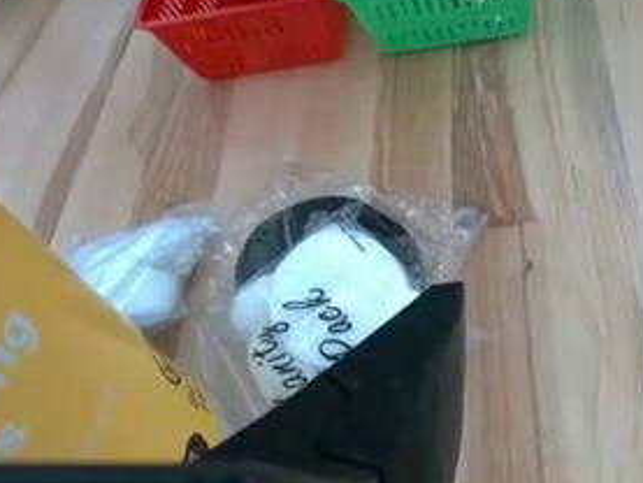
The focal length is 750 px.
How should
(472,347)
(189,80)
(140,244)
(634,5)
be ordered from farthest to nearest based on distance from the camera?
(189,80), (634,5), (140,244), (472,347)

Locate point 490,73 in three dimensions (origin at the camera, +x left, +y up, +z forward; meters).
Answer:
(-0.095, 0.095, 0.411)

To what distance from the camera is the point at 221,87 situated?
0.479 meters

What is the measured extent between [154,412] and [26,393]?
0.200 ft

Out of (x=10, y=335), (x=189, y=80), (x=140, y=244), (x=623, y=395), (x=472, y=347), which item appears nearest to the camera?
(x=10, y=335)

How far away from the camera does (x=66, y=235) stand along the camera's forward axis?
44.7cm

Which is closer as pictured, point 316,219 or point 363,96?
point 316,219

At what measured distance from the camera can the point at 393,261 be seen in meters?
0.332

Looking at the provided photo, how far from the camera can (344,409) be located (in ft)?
0.231

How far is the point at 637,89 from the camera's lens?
1.210 ft

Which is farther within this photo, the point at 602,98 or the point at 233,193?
the point at 233,193

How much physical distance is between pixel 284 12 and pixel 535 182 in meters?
0.171

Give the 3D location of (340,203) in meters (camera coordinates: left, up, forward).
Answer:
(-0.010, 0.019, 0.385)

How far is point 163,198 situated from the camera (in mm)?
439

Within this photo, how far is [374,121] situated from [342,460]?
36.8 cm

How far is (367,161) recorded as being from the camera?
1.325 feet

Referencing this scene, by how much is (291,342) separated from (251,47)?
0.206 meters

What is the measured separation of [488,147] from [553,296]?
9.6 centimetres

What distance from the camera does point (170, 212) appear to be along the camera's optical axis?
0.430 meters

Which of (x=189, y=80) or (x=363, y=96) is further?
(x=189, y=80)

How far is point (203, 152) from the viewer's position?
0.451 metres

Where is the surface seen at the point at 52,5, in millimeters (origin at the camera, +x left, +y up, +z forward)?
(194, 175, 598)

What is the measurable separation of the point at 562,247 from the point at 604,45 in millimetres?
137
